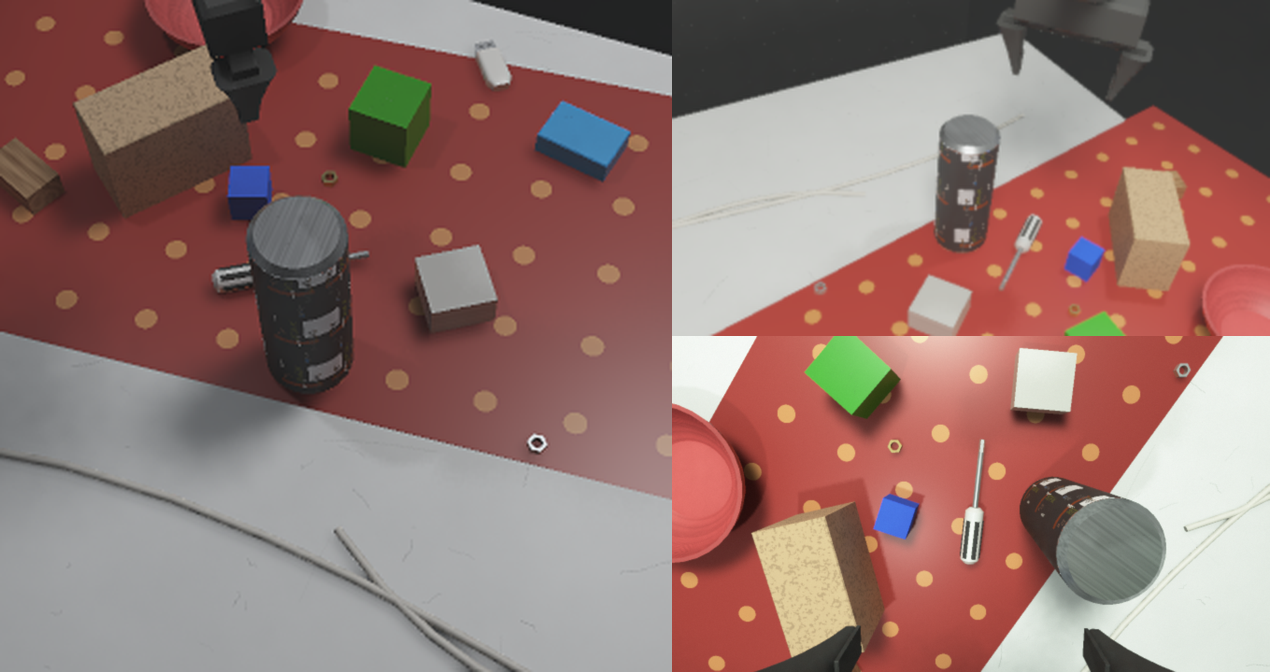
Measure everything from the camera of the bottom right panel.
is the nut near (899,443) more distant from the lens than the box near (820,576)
Yes.
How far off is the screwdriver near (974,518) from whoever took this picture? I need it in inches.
11.6in.
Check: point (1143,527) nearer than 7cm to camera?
No.
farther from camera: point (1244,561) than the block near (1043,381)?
Yes.
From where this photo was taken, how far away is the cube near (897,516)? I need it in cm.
28.4cm.
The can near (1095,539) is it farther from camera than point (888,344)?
No.
